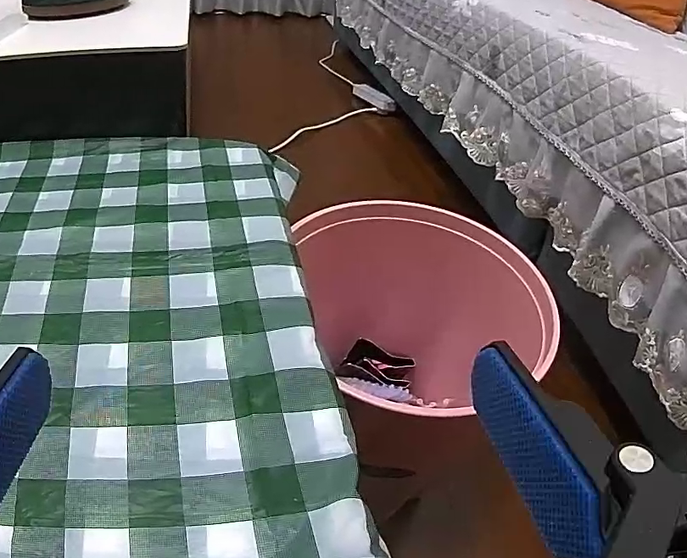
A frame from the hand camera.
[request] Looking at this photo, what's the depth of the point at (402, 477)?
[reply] About 16.9 inches.
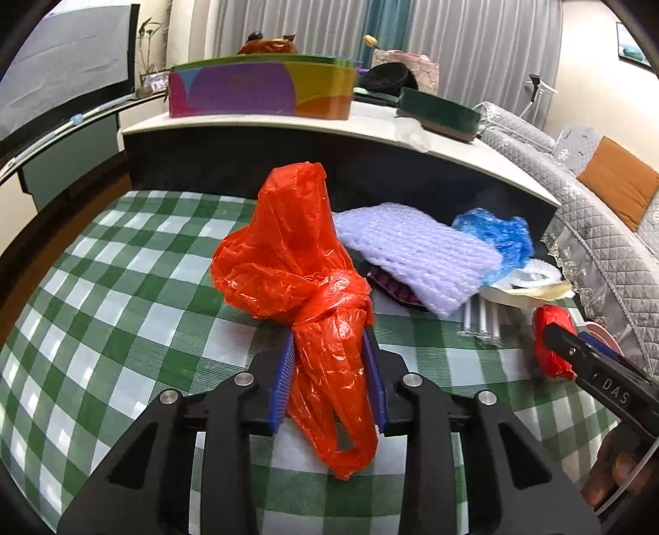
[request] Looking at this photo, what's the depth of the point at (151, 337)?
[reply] About 5.7 inches.
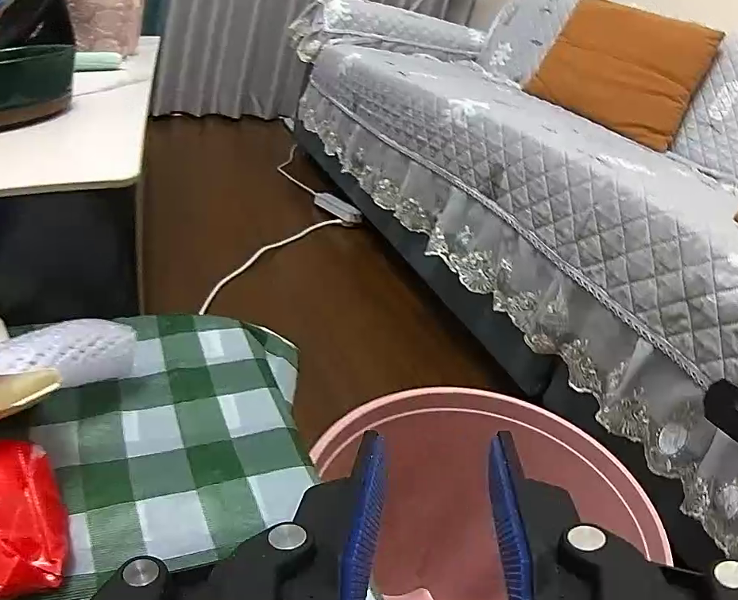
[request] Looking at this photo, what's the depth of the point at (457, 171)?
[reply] About 32.3 inches.
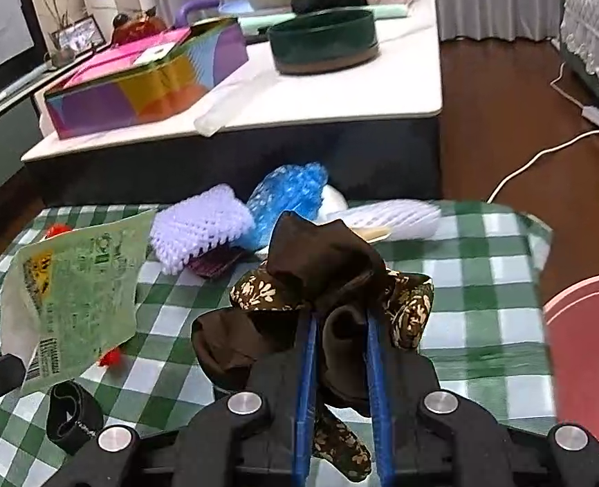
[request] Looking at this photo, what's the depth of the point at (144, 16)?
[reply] About 22.3 inches.
